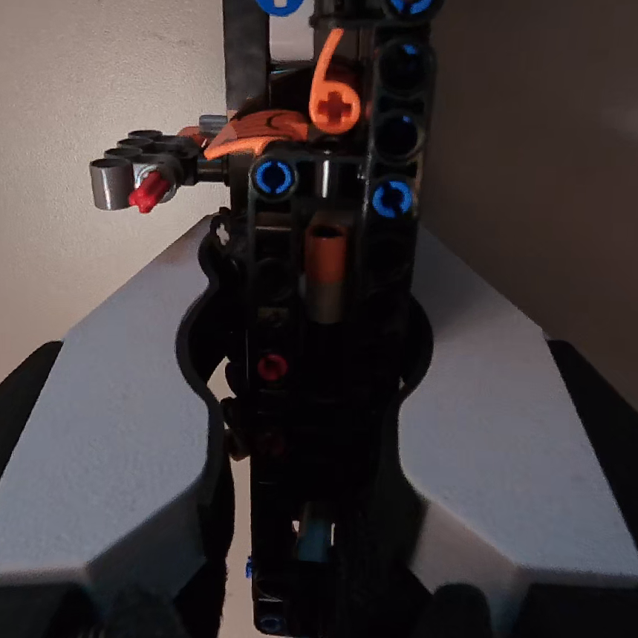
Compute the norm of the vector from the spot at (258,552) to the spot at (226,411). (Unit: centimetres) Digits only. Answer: 3.0
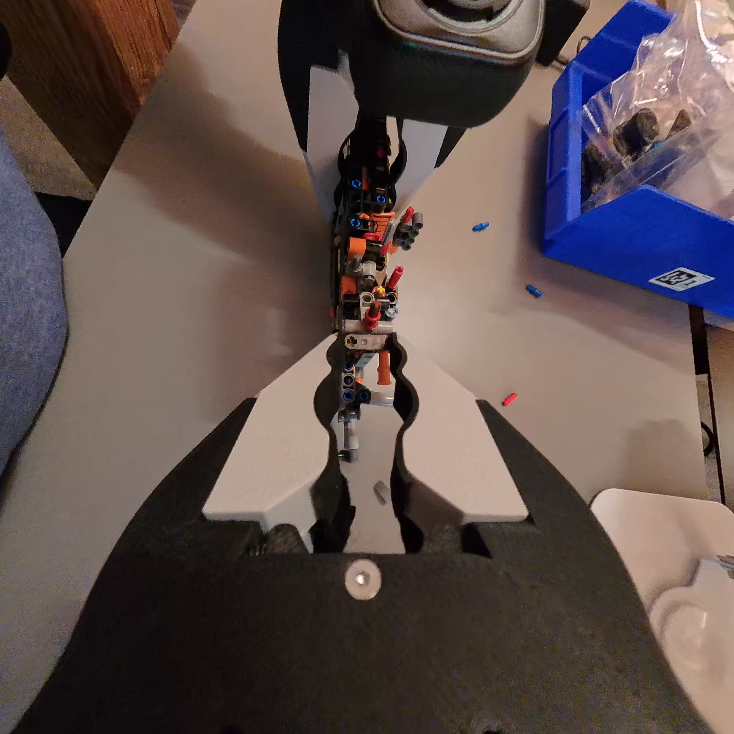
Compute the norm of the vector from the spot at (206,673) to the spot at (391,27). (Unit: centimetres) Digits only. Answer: 11.7
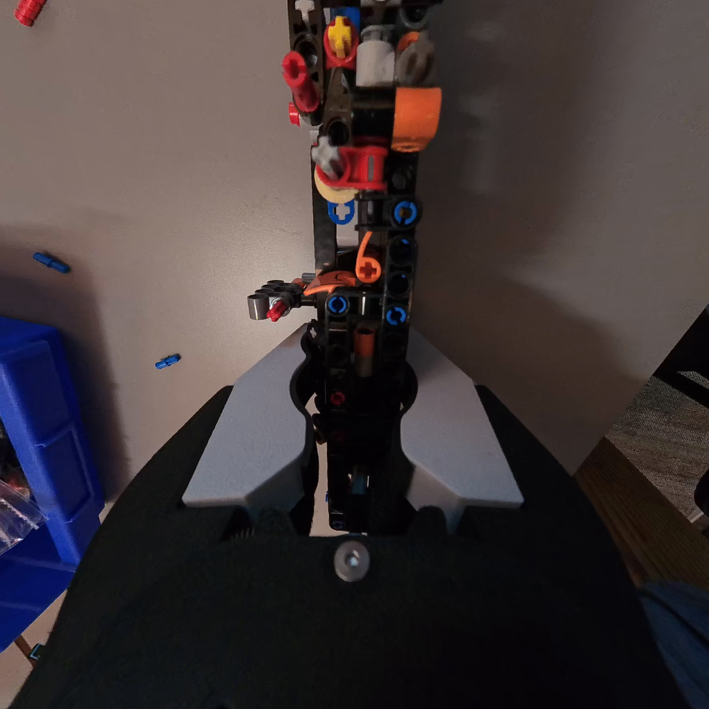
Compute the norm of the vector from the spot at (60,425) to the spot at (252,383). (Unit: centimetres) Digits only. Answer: 18.9
